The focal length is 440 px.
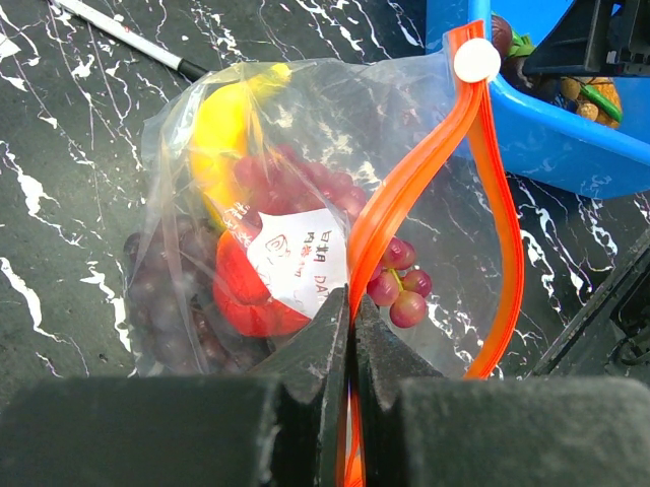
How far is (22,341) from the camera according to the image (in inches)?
10.83

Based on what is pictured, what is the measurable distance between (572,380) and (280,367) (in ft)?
0.201

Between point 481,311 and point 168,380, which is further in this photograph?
point 481,311

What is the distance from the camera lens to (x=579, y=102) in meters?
0.453

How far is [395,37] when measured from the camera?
44.7 cm

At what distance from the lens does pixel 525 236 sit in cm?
43.6

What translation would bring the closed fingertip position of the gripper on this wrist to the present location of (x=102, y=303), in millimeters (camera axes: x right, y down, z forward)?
(-153, 19, 146)

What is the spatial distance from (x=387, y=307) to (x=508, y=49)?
301 millimetres

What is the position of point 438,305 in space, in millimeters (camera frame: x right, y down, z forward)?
(100, 55, 379)

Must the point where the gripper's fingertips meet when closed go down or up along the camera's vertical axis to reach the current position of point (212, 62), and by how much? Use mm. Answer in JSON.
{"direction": "up", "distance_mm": 169}

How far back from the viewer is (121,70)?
1.119 ft

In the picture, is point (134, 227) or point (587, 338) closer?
point (134, 227)

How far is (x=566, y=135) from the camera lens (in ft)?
1.115

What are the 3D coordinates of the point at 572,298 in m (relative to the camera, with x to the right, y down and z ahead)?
(0.257, 0.058, 0.436)

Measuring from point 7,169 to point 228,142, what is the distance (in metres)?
0.167

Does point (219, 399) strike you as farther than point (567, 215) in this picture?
No

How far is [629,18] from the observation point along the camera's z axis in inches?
12.55

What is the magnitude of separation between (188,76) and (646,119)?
48.0 cm

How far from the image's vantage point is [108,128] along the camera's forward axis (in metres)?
0.326

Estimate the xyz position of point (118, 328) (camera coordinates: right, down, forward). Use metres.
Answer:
(-0.133, 0.055, 0.293)

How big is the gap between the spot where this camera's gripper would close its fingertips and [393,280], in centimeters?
10.3

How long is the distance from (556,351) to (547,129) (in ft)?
0.709

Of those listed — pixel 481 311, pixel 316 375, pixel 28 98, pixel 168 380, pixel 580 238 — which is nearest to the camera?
pixel 168 380

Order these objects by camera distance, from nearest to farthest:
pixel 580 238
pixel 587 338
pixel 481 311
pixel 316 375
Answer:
pixel 316 375, pixel 481 311, pixel 587 338, pixel 580 238

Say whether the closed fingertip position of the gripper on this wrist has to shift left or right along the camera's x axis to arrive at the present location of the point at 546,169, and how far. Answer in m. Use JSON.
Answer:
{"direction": "right", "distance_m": 0.208}

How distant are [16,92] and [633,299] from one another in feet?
1.954

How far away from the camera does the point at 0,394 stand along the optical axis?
0.869 ft
